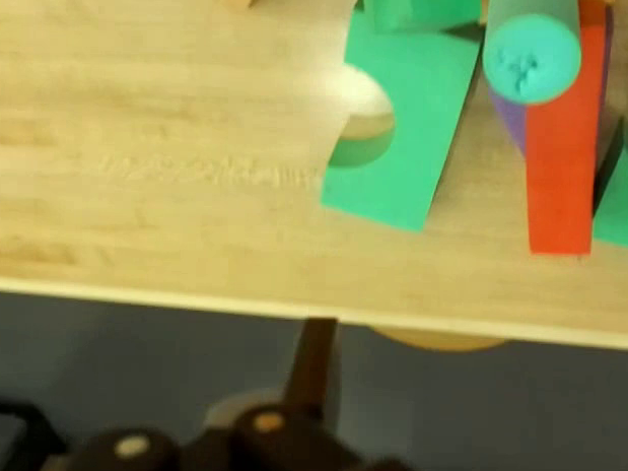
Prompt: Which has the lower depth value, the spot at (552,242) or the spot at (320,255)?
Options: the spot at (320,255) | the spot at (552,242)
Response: the spot at (552,242)

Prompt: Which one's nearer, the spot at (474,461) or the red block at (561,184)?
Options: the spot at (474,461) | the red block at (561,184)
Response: the red block at (561,184)

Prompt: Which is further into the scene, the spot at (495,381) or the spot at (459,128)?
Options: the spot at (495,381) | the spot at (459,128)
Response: the spot at (495,381)

